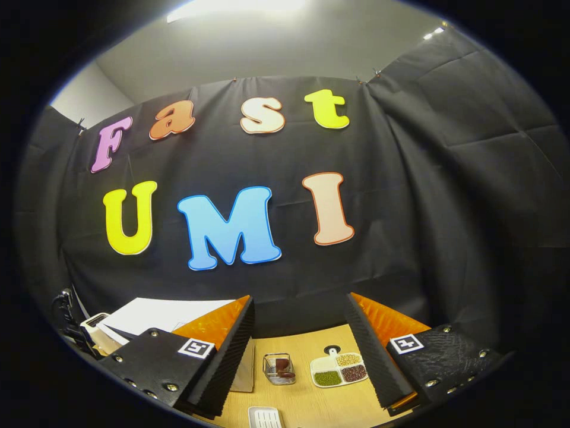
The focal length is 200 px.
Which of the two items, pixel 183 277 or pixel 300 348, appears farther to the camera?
pixel 183 277

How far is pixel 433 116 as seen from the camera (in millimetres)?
456

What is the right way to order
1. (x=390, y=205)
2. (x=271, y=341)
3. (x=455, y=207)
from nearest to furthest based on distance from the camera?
(x=455, y=207)
(x=271, y=341)
(x=390, y=205)

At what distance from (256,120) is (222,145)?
0.187 metres

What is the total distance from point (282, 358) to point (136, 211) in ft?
2.507

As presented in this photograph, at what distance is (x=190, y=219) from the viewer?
0.643m

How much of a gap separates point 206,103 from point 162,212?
570 millimetres

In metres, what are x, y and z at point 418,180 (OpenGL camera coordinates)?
(0.507, 0.149, -0.582)

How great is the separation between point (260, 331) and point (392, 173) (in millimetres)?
887

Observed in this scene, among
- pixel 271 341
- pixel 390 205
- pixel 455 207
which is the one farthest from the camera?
pixel 390 205

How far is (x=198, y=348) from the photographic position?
0.202ft

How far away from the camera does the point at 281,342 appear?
21.26 inches

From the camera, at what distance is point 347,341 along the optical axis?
480 mm

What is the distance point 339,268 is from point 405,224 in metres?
0.338

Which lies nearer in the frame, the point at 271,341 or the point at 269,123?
the point at 271,341

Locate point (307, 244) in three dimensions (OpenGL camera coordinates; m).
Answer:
(0.084, -0.128, -0.689)

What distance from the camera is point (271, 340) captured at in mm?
561

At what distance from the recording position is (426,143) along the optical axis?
52.5 centimetres

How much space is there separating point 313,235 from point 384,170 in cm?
43.1

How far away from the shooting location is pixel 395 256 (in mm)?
661

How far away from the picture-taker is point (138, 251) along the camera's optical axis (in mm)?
559

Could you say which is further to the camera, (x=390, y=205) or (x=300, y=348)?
(x=390, y=205)

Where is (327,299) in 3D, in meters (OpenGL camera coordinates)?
(0.157, -0.368, -0.642)
